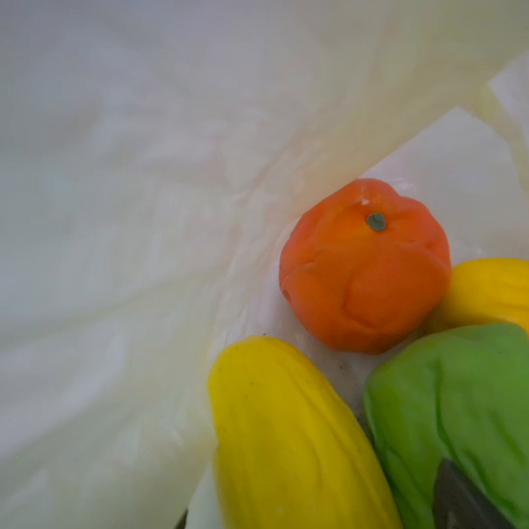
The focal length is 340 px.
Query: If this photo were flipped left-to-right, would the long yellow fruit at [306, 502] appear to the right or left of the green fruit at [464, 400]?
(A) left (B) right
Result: B
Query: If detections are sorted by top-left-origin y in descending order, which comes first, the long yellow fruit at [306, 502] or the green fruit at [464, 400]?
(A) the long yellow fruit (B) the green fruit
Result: A
